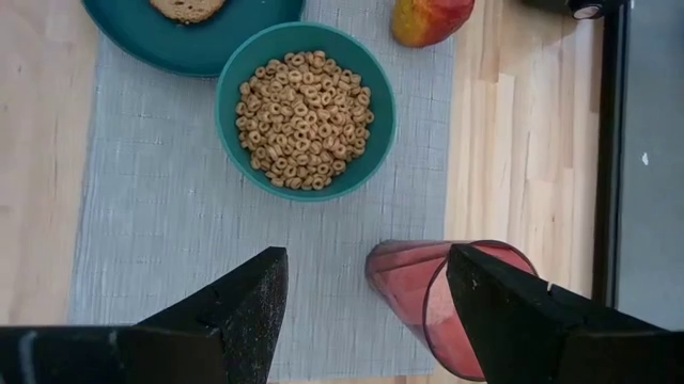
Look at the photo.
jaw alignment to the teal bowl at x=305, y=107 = 3.9 cm left and 2.1 cm up
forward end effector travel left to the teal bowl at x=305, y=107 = 21.1 cm
